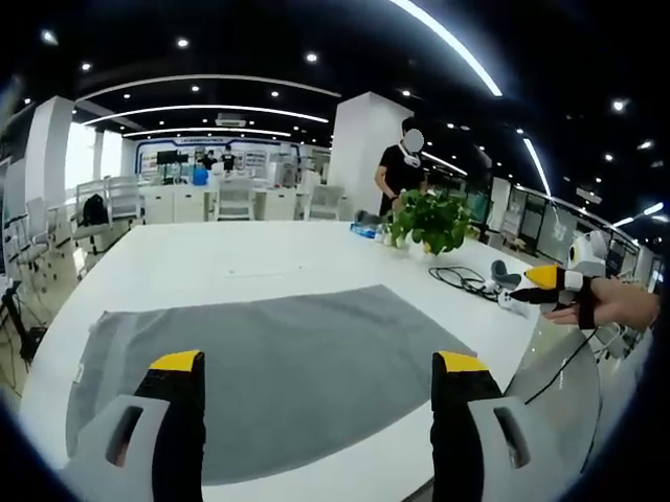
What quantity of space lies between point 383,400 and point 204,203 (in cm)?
278.2

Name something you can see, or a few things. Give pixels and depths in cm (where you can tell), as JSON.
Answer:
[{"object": "table", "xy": [209, 261], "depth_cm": 59.6}, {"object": "grey towel", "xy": [272, 366], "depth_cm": 30.1}, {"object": "coiled cable", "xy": [459, 280]}, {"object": "potted plant", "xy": [426, 222], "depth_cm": 78.5}]

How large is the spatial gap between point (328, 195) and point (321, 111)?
306.5 centimetres

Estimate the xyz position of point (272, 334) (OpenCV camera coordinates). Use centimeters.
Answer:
(-9.8, 14.3, 37.2)

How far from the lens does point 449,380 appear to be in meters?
0.074

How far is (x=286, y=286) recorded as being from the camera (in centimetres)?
54.3

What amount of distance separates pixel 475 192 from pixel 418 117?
3.040 meters

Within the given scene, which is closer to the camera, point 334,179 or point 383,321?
point 383,321

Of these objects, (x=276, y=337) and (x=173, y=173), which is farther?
(x=173, y=173)

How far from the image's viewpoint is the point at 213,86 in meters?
3.058

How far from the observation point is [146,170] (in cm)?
410.0

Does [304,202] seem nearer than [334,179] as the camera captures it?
Yes

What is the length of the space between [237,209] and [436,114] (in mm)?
3947

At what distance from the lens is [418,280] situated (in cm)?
68.6

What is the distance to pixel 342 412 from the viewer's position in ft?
0.785

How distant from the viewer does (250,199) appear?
2678mm

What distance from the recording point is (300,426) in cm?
21.2

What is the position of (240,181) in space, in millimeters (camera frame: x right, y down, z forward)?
(-1121, -934, 2592)
